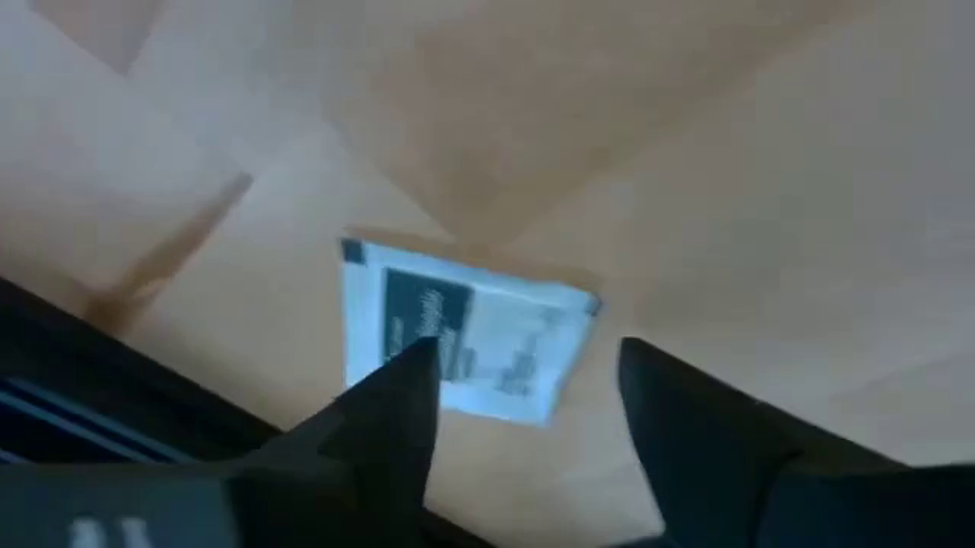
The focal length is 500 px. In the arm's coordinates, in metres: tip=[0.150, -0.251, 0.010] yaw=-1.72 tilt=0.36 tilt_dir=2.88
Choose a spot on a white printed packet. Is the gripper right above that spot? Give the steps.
White printed packet: at (509, 321)
Going straight down, the gripper lands at: (536, 342)
Error right in the image ≈ -0.006 m
Error up in the image ≈ 0.006 m
Image right, in the arm's axes = (cos(yaw), sin(yaw)) = (cos(-1.72), sin(-1.72)) = (-0.149, -0.989)
Image up, in the arm's axes = (-sin(yaw), cos(yaw)) = (0.989, -0.149)
Move = error right * image right + error up * image up = -0.006 * (-0.149, -0.989) + 0.006 * (0.989, -0.149) = (0.007, 0.005) m
Goal = tip + move = (0.150, -0.251) + (0.007, 0.005) = (0.157, -0.246) m
Distance to move = sqrt(0.007^2 + 0.005^2) = 0.009 m
Lined up (within 0.02 m)? 0.009 < 0.02, so yes
